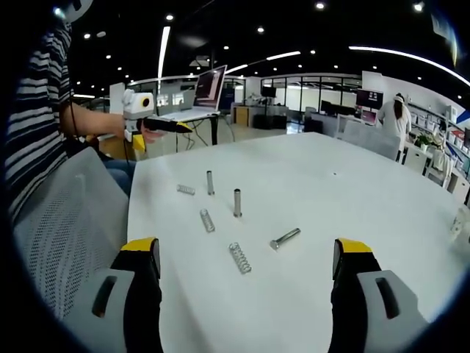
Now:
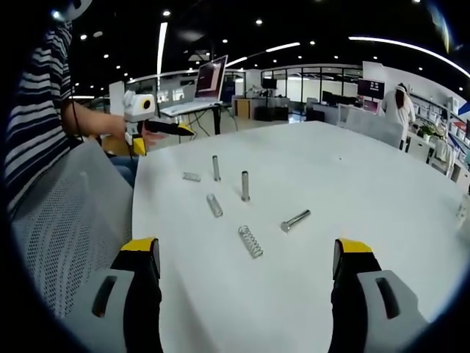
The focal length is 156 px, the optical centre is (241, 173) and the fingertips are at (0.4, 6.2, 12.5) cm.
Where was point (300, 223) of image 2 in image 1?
[289, 241]
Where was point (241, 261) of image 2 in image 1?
[231, 277]
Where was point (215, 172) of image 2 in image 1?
[209, 186]
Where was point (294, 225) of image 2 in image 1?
[283, 243]
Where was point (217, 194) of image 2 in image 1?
[210, 209]
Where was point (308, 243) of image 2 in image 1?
[297, 260]
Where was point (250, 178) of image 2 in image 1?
[243, 195]
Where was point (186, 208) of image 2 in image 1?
[180, 221]
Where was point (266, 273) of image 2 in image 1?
[254, 289]
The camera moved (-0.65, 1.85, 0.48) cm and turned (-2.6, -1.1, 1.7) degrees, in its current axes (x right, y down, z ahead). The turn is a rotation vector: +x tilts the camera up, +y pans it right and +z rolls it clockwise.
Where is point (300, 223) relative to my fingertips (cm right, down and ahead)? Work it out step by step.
In image 1: (289, 241)
Lens distortion: small
Corrected for the turn = (289, 241) rotated by (2.6, 1.1, -1.7) degrees = (293, 232)
Shift in y = 232 - 223 = 9 px, too small to triangulate
Depth by eye ≈ 23.2 cm
Right of the camera ≈ 9.6 cm
Down from the camera ≈ 8.1 cm
From the fingertips = (right, down, depth) - fingertips = (9.6, 8.1, 23.2) - (0.4, 6.2, 12.5) = (9.2, 1.9, 10.7) cm
Between the fingers? no
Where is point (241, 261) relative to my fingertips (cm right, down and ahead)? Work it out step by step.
In image 1: (231, 277)
Lens distortion: too large to triangulate
Depth by eye ≈ 17.9 cm
Right of the camera ≈ -0.1 cm
Down from the camera ≈ 11.4 cm
From the fingertips = (right, down, depth) - fingertips = (-0.1, 11.4, 17.9) - (0.4, 6.2, 12.5) = (-0.5, 5.2, 5.4) cm
Between the fingers? no
